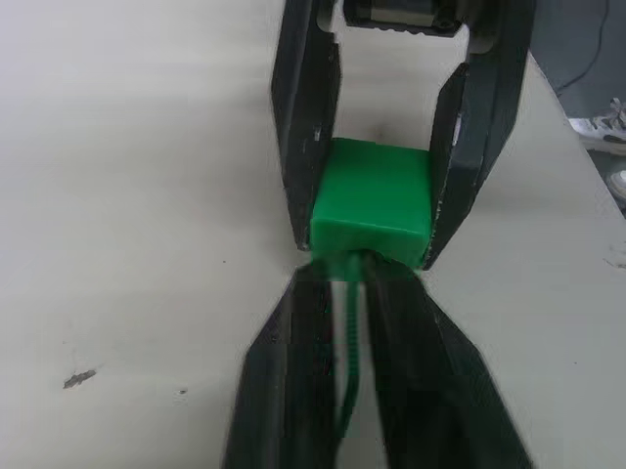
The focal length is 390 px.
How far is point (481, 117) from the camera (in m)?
0.085
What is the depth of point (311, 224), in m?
0.089
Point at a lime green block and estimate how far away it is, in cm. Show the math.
Pixel: (373, 204)
Opposite edges: (316, 196), (429, 207)
Size in the image = √((429 − 316)² + (207 − 196)²) = 114 px
Actual size ≈ 2.6 cm
Depth = focal length × actual size / size in the image = 390 × 2.6 / 114 = 8.9 cm
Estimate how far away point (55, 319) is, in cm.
9.8
